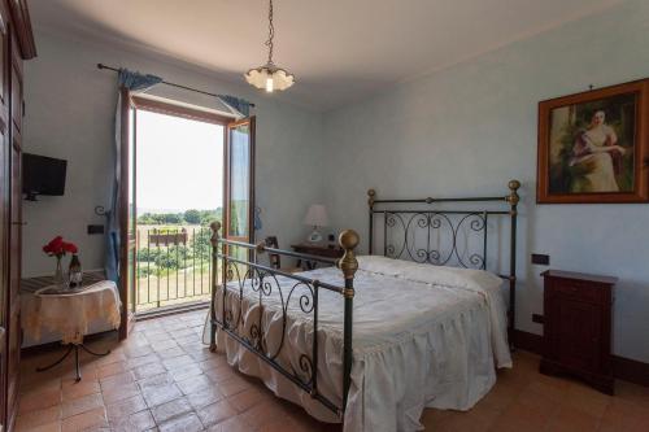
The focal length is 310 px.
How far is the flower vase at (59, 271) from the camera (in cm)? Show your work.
Edges: (59, 256), (59, 286)
Real size ≈ 22.8 cm
Size in the image = 286 - 256 = 30 px
Depth = focal length * real size / size in the image = 310 * 22.8 / 30 = 235.6 cm
